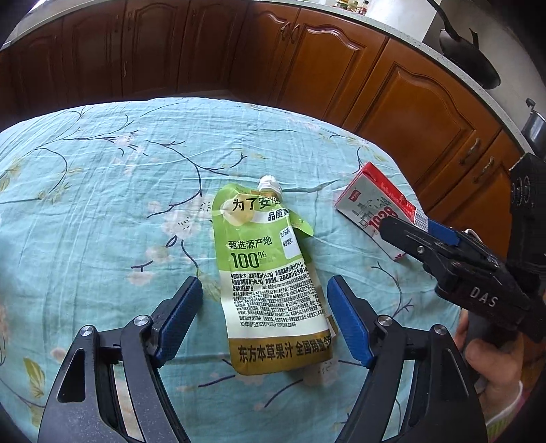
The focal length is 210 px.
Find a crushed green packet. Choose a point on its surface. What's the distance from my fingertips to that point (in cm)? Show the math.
Where the fingertips would meet: at (262, 278), depth ≈ 13.1 cm
Crushed green packet: at (273, 311), depth ≈ 9.5 cm
Forward = object depth - fingertip depth = 9.5 - 13.1 = -3.6 cm
Right of the fingertips ≈ 0.6 cm
Down from the fingertips ≈ 0.7 cm
Total distance = √(forward² + right² + down²) = √((-3.6)² + 0.6² + 0.7²) = 3.7 cm
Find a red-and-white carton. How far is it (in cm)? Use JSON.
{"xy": [370, 197], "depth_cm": 16.0}
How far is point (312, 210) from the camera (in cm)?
18.0
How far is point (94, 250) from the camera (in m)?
0.108
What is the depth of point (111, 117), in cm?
18.4
